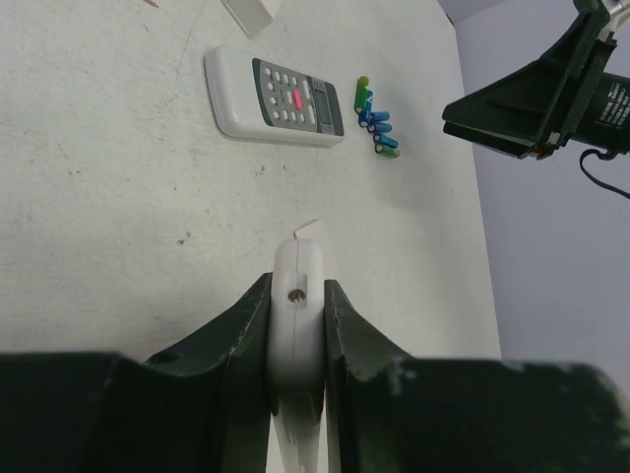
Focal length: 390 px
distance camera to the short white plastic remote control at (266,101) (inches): 9.8
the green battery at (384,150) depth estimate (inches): 16.2
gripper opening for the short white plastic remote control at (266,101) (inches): 2.1
